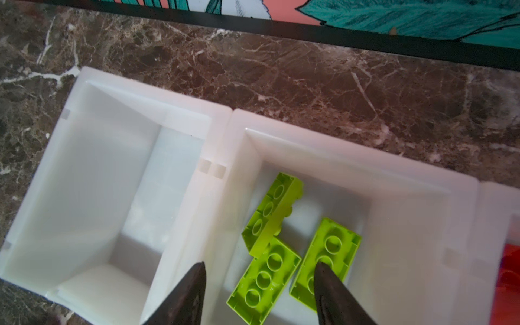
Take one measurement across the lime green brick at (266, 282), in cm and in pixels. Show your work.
True size ≈ 3.1 cm
Opposite edges: (246, 270), (281, 292)
Size in the image = √((281 - 246)² + (292 - 270)²) = 41 px
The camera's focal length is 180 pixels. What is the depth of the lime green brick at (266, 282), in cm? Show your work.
Distance from the camera = focal length · true size / size in the image = 180 · 3.1 / 41 = 13.6 cm
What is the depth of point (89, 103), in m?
0.134
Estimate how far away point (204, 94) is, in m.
0.199
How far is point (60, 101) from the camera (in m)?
0.235
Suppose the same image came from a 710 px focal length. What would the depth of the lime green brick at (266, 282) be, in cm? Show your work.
Distance from the camera = focal length · true size / size in the image = 710 · 3.1 / 41 = 53.7 cm
